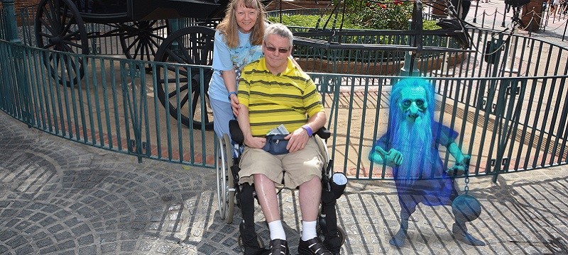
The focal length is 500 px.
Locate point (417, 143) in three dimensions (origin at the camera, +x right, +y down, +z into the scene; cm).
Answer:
(92, 11, 346)

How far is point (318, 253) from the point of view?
10.2ft

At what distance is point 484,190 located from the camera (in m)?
4.47

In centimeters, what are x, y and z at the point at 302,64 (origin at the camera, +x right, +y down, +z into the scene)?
(33, -114, 916)

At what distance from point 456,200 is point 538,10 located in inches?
595

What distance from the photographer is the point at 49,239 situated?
3537 mm

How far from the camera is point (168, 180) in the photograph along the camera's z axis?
4484 millimetres

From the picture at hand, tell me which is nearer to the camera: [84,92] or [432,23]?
[84,92]

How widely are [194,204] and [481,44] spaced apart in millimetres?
10800

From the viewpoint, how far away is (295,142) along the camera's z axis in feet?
10.6

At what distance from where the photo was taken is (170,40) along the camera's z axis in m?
5.52

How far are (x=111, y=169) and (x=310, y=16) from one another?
30.2 ft

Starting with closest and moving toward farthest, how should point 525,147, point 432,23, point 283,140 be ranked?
point 283,140
point 525,147
point 432,23

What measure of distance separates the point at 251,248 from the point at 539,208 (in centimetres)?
251

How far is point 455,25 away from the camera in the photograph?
18.3 feet

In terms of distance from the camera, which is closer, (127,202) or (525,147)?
(127,202)

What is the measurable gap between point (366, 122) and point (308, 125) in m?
3.08

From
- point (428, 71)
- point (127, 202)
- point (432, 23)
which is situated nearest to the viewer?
point (127, 202)

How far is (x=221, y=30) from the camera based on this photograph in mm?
3629

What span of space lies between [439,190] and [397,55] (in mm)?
4996

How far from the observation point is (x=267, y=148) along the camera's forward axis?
3.33 meters

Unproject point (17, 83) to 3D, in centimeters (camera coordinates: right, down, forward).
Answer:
(-281, -47, 530)

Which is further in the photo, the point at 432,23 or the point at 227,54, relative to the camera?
the point at 432,23
